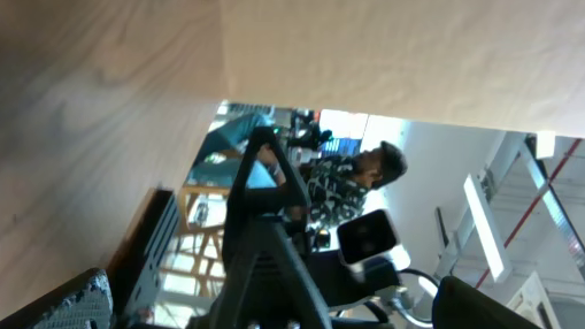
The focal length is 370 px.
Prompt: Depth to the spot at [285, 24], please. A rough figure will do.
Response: 66 cm

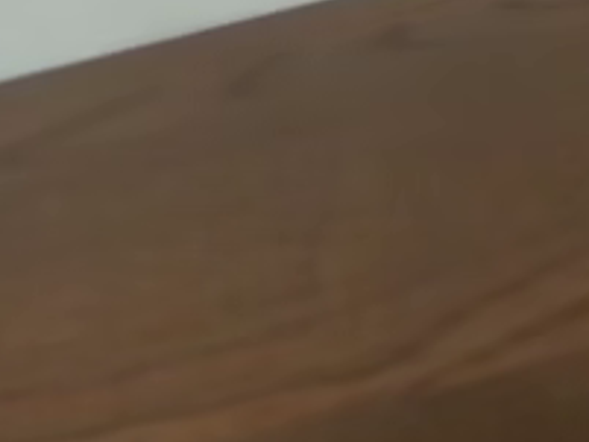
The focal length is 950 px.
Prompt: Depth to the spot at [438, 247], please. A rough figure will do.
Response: 38 cm

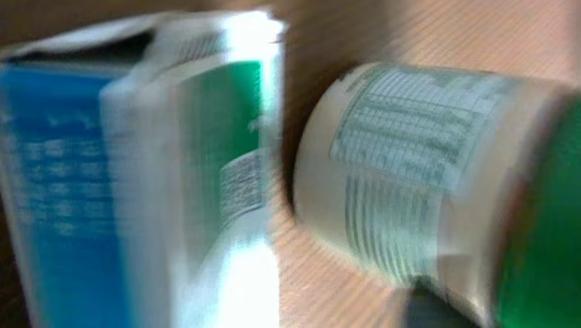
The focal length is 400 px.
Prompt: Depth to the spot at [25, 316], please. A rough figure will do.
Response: 8 cm

